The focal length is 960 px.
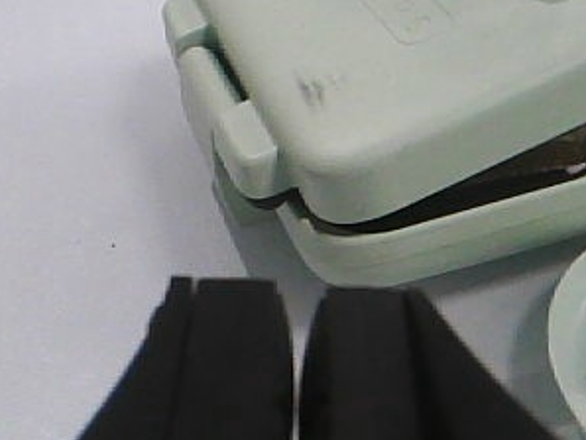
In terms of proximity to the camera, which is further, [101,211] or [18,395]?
[101,211]

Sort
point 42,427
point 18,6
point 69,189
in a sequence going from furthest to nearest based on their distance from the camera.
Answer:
point 18,6 > point 69,189 > point 42,427

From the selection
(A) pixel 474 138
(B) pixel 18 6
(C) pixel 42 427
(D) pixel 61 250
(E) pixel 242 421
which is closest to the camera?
(E) pixel 242 421

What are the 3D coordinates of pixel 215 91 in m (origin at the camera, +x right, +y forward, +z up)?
(-0.038, 0.471, 0.063)

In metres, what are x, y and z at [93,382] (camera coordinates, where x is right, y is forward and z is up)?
(-0.087, 0.434, -0.070)

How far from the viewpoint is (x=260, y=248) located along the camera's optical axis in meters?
0.493

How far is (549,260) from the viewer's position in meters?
0.468

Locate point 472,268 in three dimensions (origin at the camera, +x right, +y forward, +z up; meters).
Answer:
(0.087, 0.469, -0.023)

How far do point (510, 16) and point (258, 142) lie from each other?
12.3cm

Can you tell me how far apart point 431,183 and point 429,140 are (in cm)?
1.9

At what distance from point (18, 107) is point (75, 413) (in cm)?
27.0

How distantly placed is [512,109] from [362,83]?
6.5 centimetres

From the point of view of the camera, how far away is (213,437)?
87mm

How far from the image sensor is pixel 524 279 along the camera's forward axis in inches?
18.07

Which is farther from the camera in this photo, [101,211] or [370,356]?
[101,211]

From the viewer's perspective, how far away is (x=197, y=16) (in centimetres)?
51.5

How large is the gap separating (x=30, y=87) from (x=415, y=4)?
0.310 m

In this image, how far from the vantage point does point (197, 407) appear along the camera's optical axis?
91 mm

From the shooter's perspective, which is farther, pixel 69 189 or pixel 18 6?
pixel 18 6

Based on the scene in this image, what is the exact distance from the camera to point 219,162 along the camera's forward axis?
0.463 meters

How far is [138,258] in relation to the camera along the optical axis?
0.496 metres

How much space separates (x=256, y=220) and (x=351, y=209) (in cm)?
11.6

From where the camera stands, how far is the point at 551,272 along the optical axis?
463 millimetres
